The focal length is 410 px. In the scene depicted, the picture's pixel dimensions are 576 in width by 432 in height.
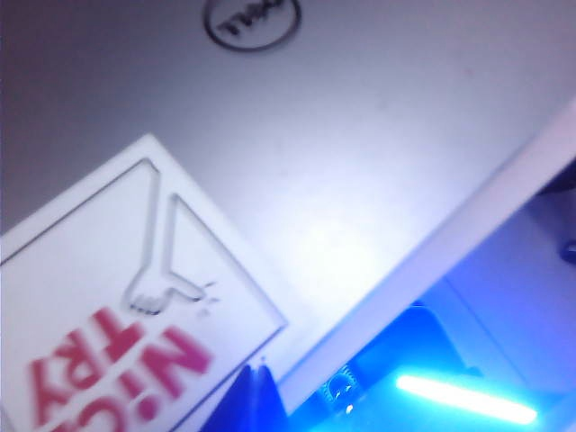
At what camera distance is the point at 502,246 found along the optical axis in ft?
3.43

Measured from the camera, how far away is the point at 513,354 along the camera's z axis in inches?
39.97

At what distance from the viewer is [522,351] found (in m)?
1.02

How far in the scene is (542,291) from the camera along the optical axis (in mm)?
1050

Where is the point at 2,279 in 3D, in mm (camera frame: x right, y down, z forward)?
(-110, 23, 153)

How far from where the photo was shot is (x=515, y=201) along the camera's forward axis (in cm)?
21.7

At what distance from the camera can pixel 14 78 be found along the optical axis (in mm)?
175

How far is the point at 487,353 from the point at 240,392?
106.8cm

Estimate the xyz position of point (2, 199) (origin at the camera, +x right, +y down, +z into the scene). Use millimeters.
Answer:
(-117, -7, 163)

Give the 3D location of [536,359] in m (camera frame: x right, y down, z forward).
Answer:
(0.606, 0.358, 1.031)

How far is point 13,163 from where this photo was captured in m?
0.17

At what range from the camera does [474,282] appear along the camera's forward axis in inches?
39.74

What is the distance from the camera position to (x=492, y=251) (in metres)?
1.04

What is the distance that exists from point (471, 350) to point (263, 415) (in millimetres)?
1038

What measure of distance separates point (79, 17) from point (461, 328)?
39.50 inches
